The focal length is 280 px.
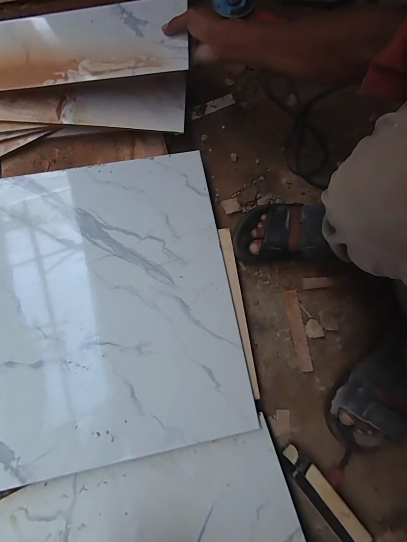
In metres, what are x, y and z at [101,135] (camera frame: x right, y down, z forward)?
(-0.219, -0.293, 0.526)

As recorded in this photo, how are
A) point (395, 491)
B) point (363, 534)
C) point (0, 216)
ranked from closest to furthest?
point (0, 216)
point (363, 534)
point (395, 491)

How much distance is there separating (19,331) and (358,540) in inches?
24.02

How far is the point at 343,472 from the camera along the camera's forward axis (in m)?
0.589

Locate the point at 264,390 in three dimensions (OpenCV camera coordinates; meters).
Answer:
(0.104, 0.203, 0.574)

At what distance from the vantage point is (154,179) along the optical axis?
1.667 ft

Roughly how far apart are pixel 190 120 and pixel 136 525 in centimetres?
72.0

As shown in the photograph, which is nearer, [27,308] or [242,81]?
[27,308]

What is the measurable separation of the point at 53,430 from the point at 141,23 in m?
0.699

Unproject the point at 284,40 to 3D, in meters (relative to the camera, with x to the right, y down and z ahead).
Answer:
(0.114, -0.325, 0.344)

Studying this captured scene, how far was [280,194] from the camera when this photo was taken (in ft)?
1.916

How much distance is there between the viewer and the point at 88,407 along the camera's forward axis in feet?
1.581

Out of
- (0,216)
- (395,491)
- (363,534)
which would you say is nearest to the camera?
(0,216)

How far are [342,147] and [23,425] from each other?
775 millimetres

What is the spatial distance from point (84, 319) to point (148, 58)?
46.7cm

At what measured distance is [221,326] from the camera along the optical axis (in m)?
0.518

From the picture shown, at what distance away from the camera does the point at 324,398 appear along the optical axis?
1.943 feet

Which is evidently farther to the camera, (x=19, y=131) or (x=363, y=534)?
(x=363, y=534)

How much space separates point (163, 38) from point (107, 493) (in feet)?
2.463

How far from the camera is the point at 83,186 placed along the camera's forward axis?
486 millimetres

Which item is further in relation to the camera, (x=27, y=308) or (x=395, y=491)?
(x=395, y=491)

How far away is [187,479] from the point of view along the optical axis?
512mm

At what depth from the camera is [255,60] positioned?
38.3 cm
